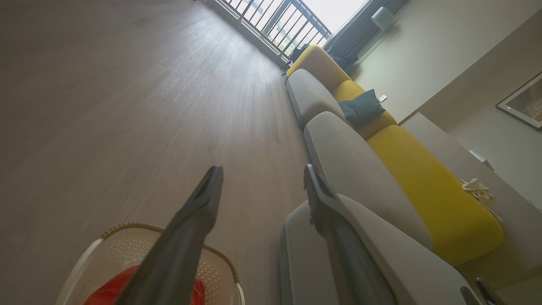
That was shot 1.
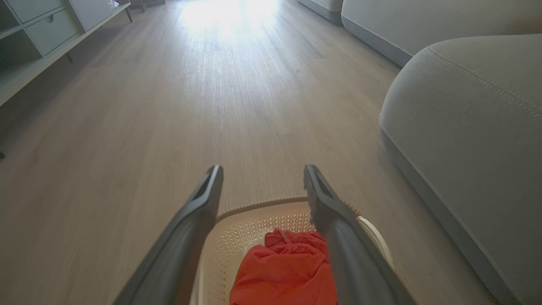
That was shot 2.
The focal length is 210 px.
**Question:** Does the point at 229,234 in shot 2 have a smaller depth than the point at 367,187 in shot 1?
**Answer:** yes

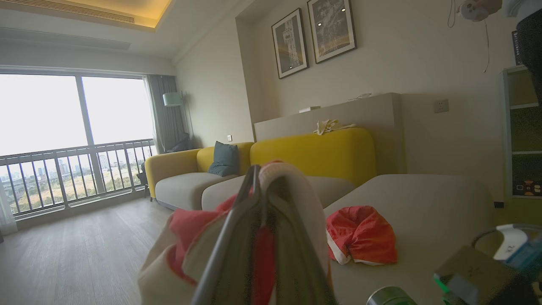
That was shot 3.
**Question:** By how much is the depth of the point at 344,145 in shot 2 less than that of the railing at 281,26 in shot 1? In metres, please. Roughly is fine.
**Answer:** 2.5 m

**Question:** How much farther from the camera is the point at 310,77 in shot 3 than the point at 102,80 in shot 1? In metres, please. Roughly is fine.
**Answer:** 1.4 m

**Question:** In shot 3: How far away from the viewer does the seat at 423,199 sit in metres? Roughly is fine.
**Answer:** 0.8 m

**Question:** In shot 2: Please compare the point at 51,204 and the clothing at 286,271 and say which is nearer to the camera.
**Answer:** the clothing at 286,271

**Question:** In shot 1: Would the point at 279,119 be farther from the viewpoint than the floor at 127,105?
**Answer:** yes

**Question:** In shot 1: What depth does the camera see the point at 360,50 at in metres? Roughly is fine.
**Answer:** 3.4 m

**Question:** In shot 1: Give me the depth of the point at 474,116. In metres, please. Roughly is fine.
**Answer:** 1.8 m

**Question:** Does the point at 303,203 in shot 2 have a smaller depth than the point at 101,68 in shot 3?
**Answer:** yes

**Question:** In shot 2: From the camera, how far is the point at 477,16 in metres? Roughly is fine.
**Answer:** 0.7 m

